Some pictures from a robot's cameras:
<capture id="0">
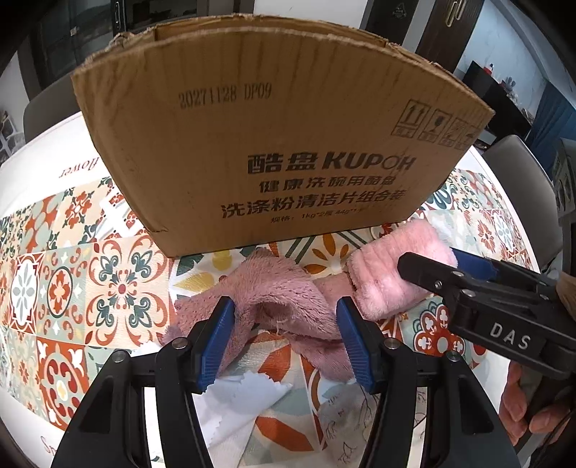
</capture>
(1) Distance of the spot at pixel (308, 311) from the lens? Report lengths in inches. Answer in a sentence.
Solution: The depth of the spot at pixel (308, 311) is 4.2 inches.
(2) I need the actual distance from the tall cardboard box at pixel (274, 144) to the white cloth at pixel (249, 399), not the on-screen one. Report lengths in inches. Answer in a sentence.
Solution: Going straight from the tall cardboard box at pixel (274, 144) to the white cloth at pixel (249, 399) covers 5.6 inches.
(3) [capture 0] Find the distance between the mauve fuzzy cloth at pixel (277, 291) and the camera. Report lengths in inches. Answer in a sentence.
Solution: The mauve fuzzy cloth at pixel (277, 291) appears at a camera distance of 4.3 inches.
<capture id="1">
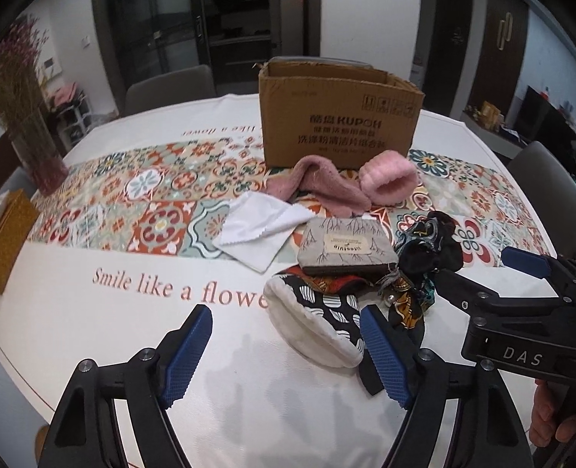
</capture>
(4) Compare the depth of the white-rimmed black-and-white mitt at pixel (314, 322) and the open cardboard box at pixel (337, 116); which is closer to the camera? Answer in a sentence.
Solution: Between the white-rimmed black-and-white mitt at pixel (314, 322) and the open cardboard box at pixel (337, 116), the one closer to the camera is the white-rimmed black-and-white mitt.
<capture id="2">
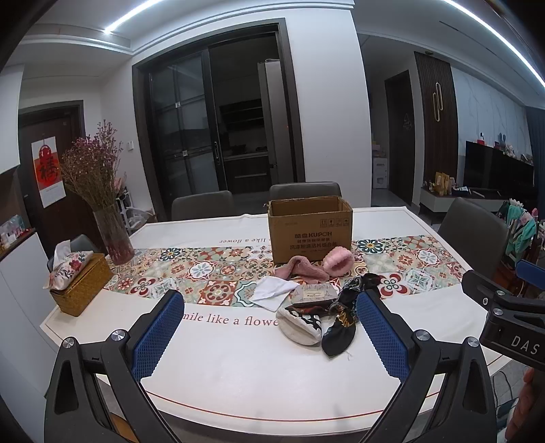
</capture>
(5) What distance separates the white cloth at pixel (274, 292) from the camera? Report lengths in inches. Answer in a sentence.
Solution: The white cloth at pixel (274, 292) sits 19.3 inches from the camera.
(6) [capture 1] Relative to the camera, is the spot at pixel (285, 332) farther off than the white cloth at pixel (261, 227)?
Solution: No
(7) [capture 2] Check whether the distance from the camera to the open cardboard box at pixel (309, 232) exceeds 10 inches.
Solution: Yes
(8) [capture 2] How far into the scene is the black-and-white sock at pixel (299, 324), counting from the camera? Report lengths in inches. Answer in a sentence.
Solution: Relative to the camera, the black-and-white sock at pixel (299, 324) sits at a depth of 13.8 inches.
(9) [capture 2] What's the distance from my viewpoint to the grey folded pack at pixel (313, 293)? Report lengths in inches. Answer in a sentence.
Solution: The camera sees the grey folded pack at pixel (313, 293) at a depth of 17.3 inches.
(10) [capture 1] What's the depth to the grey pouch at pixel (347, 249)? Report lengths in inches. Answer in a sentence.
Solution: The camera is separated from the grey pouch at pixel (347, 249) by 9.0 inches.
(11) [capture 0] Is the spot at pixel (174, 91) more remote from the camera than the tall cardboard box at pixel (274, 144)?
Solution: No
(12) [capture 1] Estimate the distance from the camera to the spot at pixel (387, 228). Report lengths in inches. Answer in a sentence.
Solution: The spot at pixel (387, 228) is at a depth of 11.4 inches.
